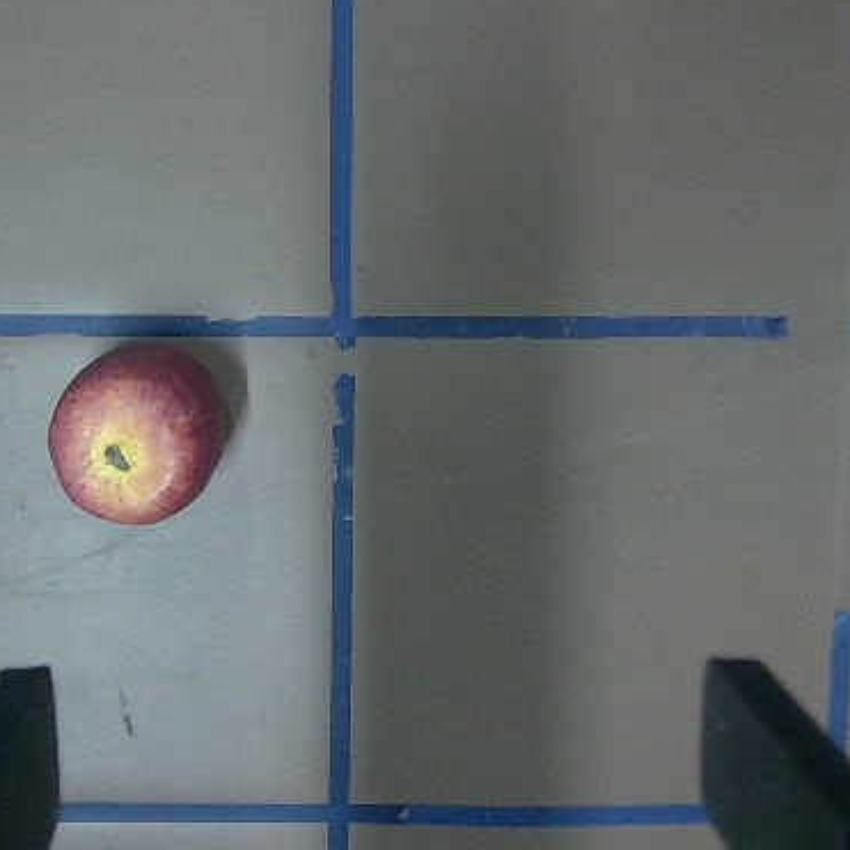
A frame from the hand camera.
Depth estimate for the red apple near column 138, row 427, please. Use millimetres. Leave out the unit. 442
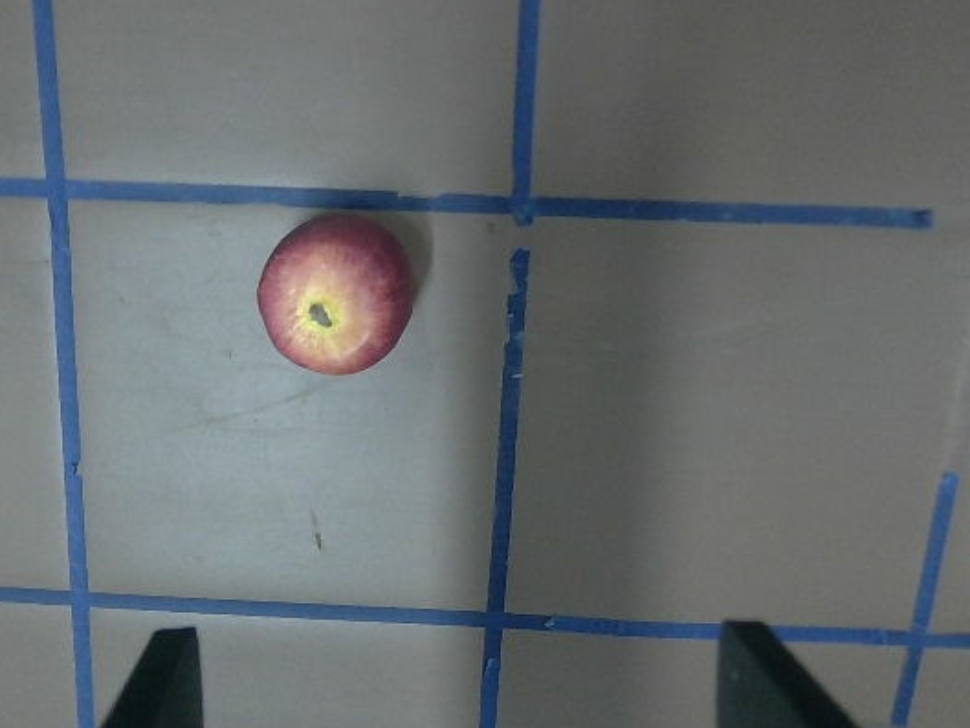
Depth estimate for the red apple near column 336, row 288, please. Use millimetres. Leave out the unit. 387
